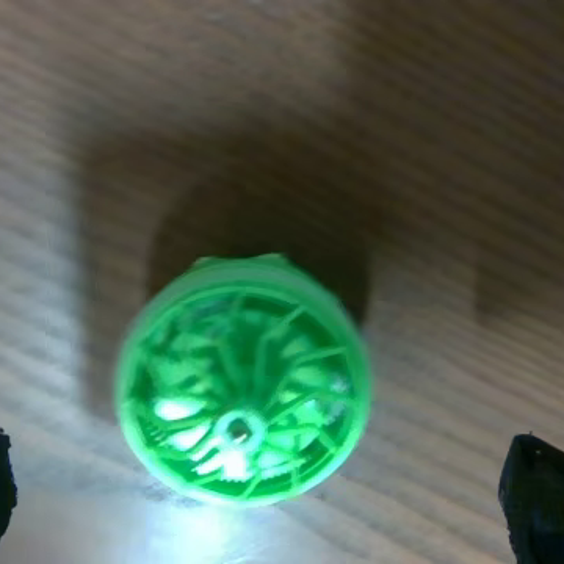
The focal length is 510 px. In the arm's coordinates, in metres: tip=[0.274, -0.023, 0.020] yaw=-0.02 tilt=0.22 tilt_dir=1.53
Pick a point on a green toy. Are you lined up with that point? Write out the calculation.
Green toy: at (243, 373)
Spot straight below the gripper: (245, 454)
Gap right in the image ≈ 0.000 m
Gap up in the image ≈ 0.016 m
Image right, in the arm's axes = (cos(yaw), sin(yaw)) = (cos(-0.02), sin(-0.02)) = (1.000, -0.020)
Image up, in the arm's axes = (-sin(yaw), cos(yaw)) = (0.020, 1.000)
Move = gap right · image right + gap up · image up = 0.000 · (1.000, -0.020) + 0.016 · (0.020, 1.000) = (0.000, 0.016) m
Goal = tip + move = (0.274, -0.023) + (0.000, 0.016) = (0.274, -0.007) m
Length of the move = √(0.000² + 0.016²) = 0.016 m
Lined up (within 0.02 m)? 0.016 < 0.02, so yes
